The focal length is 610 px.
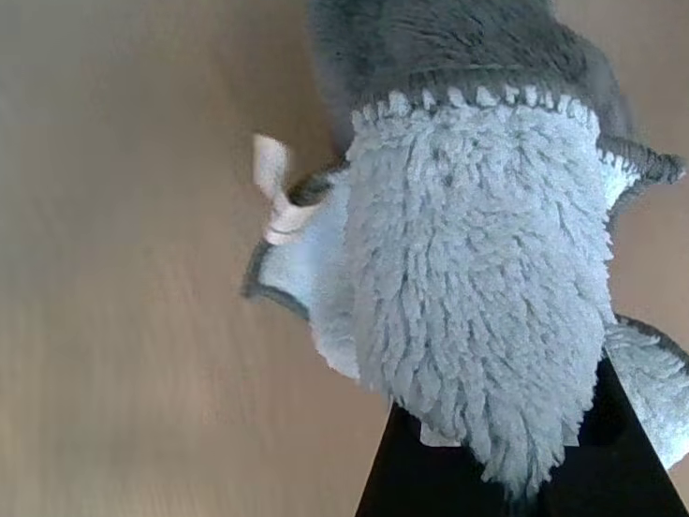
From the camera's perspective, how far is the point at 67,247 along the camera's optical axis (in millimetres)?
241

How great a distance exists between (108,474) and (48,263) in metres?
0.080

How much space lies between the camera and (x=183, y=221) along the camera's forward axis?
9.46 inches

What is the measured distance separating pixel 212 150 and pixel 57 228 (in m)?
0.062

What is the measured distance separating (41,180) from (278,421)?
0.403 feet

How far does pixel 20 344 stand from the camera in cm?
23.9

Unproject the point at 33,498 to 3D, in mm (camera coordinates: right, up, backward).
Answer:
(-112, -89, -239)

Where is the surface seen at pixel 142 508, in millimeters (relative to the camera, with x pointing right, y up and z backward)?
(-75, -94, -239)

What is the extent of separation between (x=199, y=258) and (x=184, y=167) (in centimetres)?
3.4

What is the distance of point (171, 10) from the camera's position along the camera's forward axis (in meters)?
0.244

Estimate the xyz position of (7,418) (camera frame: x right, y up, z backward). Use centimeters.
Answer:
(-12.0, -5.8, -23.9)

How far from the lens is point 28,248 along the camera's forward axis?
240mm

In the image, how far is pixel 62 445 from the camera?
239 mm

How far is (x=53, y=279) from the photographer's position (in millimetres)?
240

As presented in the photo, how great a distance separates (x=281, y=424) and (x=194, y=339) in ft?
0.151

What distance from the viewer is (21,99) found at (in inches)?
9.55

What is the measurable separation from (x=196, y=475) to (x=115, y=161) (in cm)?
12.1

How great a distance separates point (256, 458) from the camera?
0.782 feet
